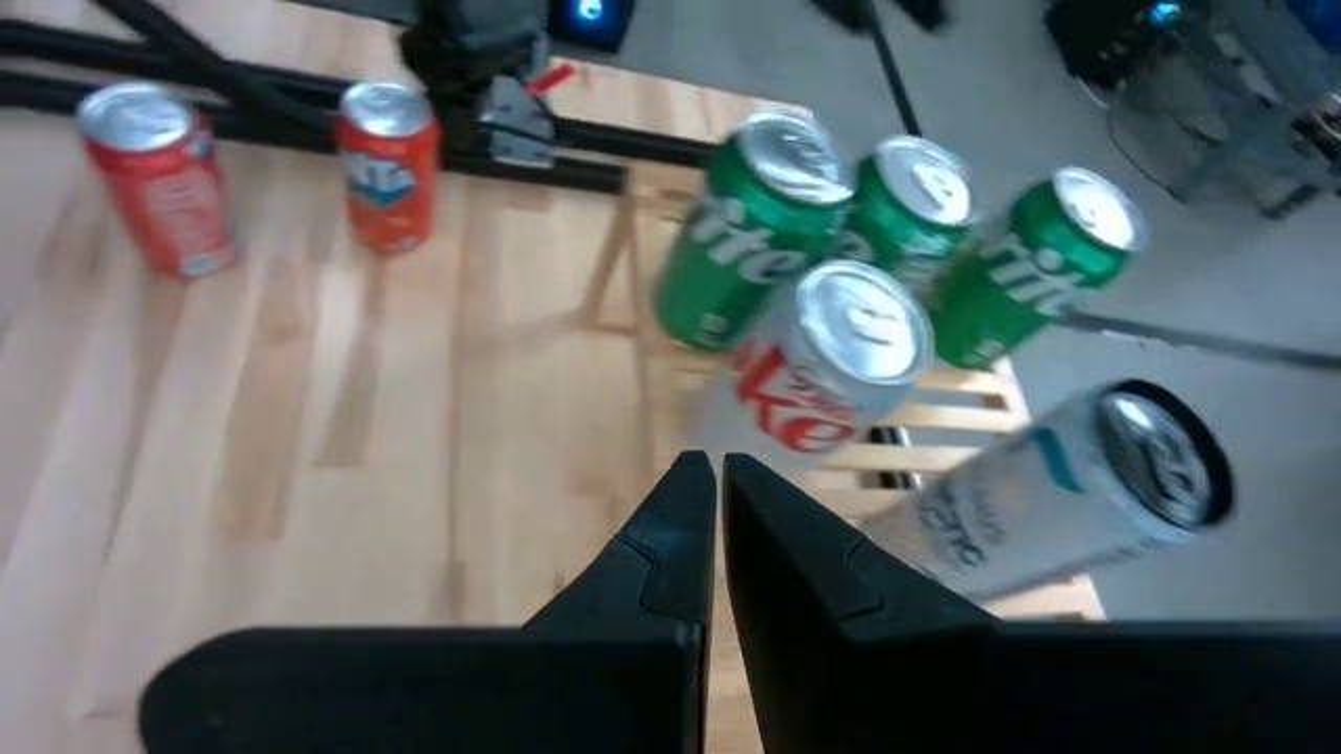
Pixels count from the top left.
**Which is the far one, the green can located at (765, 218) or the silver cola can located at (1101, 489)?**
green can

